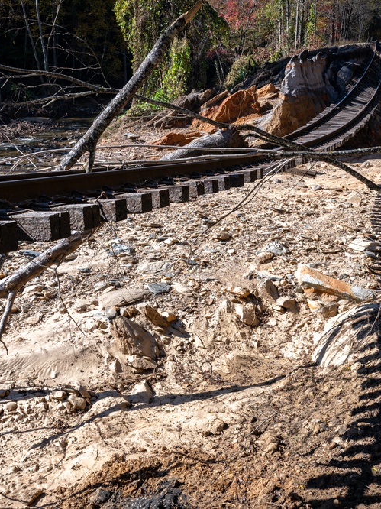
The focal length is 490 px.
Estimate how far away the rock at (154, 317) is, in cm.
518.4
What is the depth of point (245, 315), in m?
5.38
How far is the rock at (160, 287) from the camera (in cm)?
572.3
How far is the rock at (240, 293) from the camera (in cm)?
568.2
